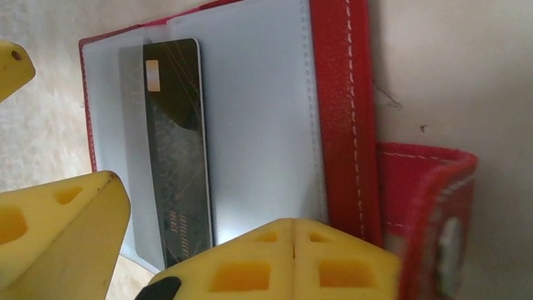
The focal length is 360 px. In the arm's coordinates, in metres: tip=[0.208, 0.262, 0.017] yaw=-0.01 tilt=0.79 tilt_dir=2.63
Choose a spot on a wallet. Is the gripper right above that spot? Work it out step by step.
Wallet: pixel (294, 150)
Spot straight below the gripper: (315, 226)
Gap right in the picture ≈ -0.002 m
Gap up in the picture ≈ 0.022 m
Picture right, in the arm's axes = (cos(yaw), sin(yaw)) = (cos(-0.01), sin(-0.01)) = (1.000, -0.010)
Picture up, in the arm's axes = (-sin(yaw), cos(yaw)) = (0.010, 1.000)
Move = gap right * picture right + gap up * picture up = -0.002 * (1.000, -0.010) + 0.022 * (0.010, 1.000) = (-0.002, 0.022) m
Target = tip + move = (0.208, 0.262) + (-0.002, 0.022) = (0.206, 0.284) m
Distance to move = sqrt((-0.002)^2 + 0.022^2) = 0.022 m
Lined up (within 0.02 m)? 0.022 >= 0.02, so no
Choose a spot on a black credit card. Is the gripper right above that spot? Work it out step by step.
Black credit card: pixel (176, 127)
Spot straight below the gripper: (315, 226)
Gap right in the picture ≈ -0.051 m
Gap up in the picture ≈ 0.023 m
Picture right, in the arm's axes = (cos(yaw), sin(yaw)) = (cos(-0.01), sin(-0.01)) = (1.000, -0.010)
Picture up, in the arm's axes = (-sin(yaw), cos(yaw)) = (0.010, 1.000)
Move = gap right * picture right + gap up * picture up = -0.051 * (1.000, -0.010) + 0.023 * (0.010, 1.000) = (-0.051, 0.024) m
Target = tip + move = (0.208, 0.262) + (-0.051, 0.024) = (0.157, 0.286) m
Distance to move = sqrt((-0.051)^2 + 0.024^2) = 0.056 m
Lined up (within 0.02 m)? 0.056 >= 0.02, so no
